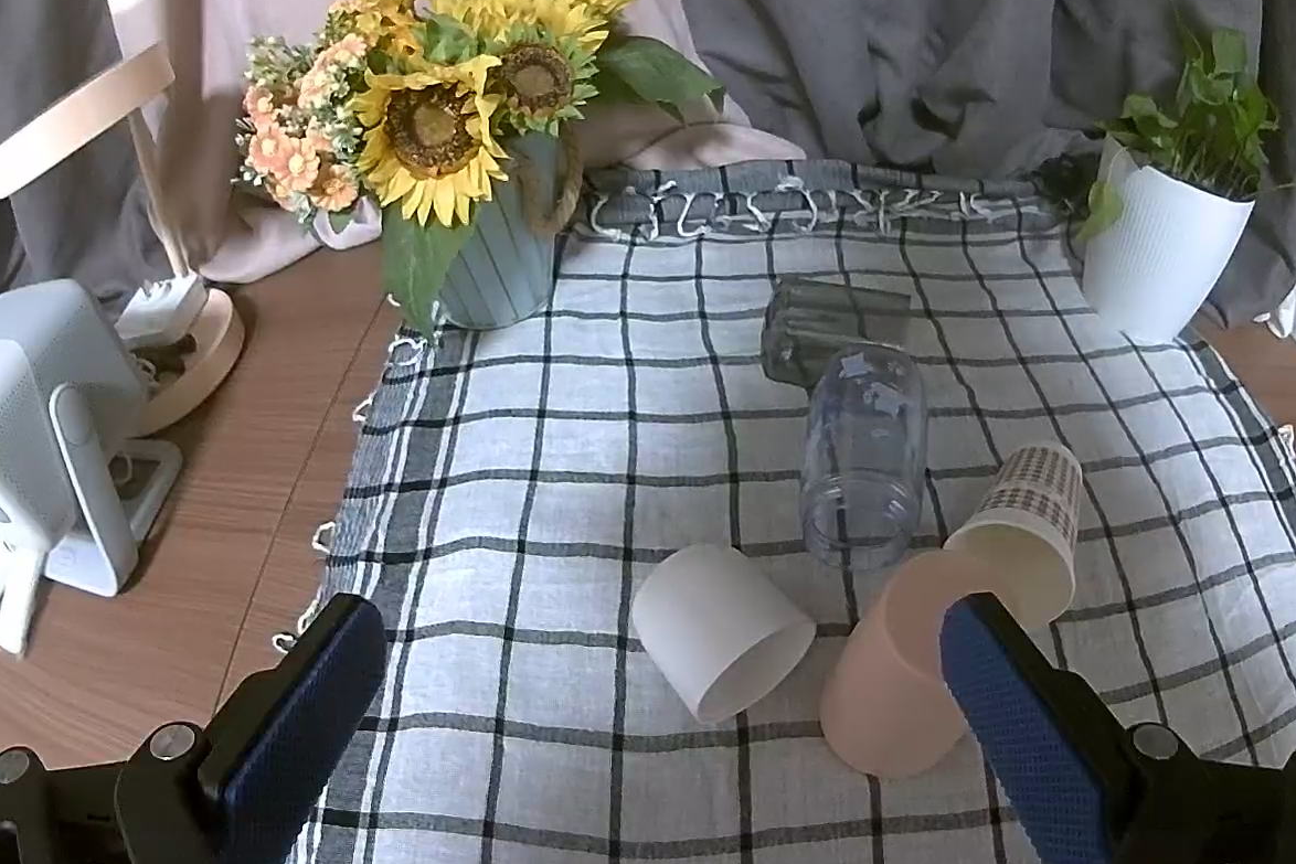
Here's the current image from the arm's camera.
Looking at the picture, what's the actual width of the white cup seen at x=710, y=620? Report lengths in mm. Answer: Somewhere near 63 mm.
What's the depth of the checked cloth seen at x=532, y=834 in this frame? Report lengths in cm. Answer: About 26.4 cm.
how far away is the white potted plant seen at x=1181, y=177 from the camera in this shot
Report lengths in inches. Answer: 15.6 in or so.
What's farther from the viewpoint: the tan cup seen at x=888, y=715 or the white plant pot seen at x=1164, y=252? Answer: The white plant pot.
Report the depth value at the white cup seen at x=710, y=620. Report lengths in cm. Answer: I'd say 27.7 cm.
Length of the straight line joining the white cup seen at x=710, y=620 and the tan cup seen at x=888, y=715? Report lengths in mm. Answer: Close to 85 mm.
